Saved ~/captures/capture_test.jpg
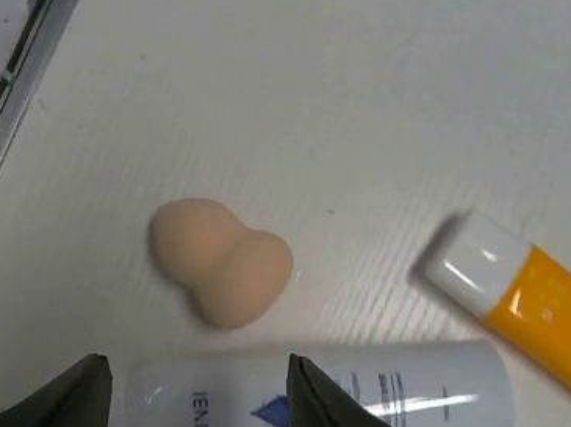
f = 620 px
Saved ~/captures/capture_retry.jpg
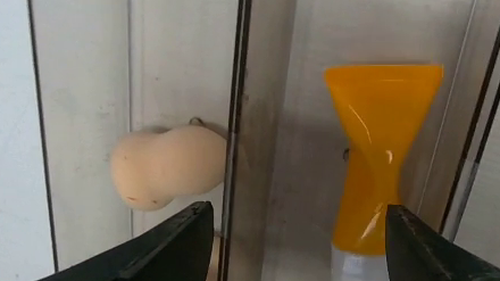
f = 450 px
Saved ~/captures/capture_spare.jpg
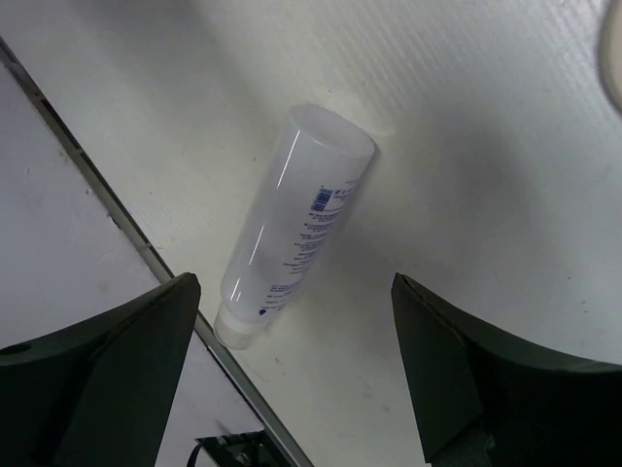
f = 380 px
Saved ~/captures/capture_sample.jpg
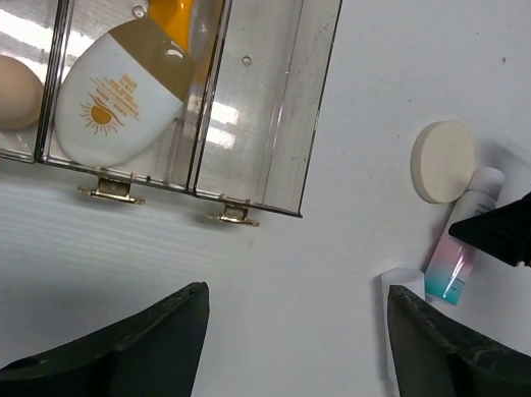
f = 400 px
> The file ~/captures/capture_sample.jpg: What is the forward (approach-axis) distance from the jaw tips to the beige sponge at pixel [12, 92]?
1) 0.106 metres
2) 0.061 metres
1)
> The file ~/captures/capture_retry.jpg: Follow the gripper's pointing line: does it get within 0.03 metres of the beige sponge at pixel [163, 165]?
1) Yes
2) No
2)
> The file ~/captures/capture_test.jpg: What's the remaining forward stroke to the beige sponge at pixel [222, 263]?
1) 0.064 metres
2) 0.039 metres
1)
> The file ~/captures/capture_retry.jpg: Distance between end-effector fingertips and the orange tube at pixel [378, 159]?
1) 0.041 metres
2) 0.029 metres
1)
